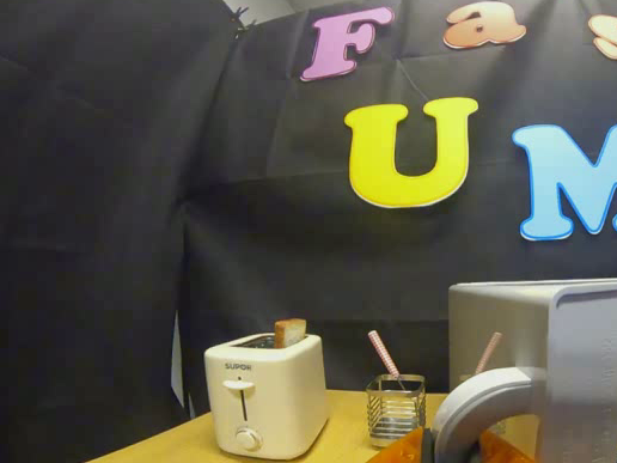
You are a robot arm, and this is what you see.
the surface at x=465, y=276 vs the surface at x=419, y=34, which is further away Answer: The surface at x=419, y=34 is further.
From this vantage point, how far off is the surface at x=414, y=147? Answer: 0.839 m or so.
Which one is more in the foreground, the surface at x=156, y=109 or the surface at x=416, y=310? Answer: The nearer one is the surface at x=416, y=310.
